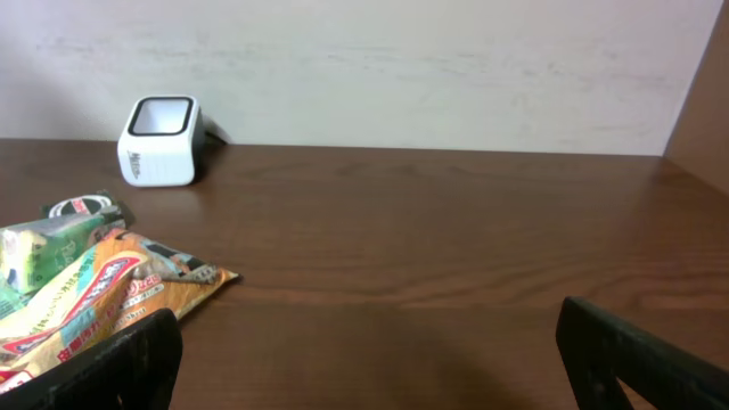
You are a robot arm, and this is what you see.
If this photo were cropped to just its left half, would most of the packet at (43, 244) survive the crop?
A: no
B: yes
B: yes
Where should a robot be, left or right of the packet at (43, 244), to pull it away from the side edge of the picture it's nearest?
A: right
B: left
A: right
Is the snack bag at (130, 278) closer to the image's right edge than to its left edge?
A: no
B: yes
A: no
